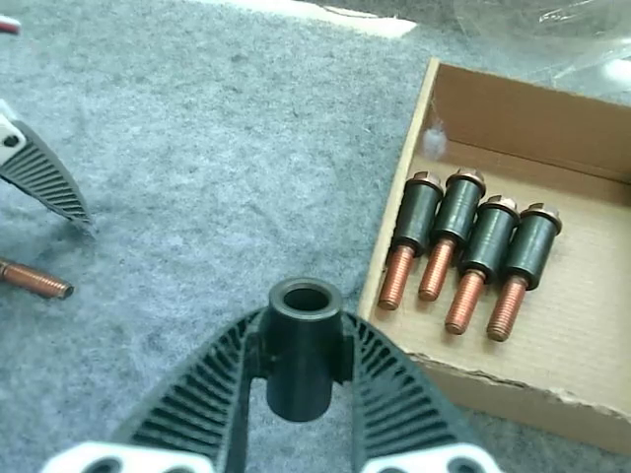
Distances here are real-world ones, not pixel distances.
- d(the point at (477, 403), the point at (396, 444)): 0.107 m
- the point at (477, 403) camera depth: 0.171 m
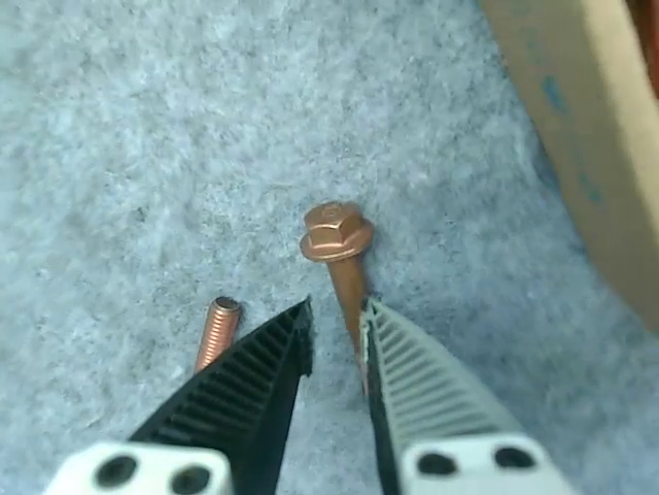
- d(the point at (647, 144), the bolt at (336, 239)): 0.070 m
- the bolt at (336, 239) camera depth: 0.121 m
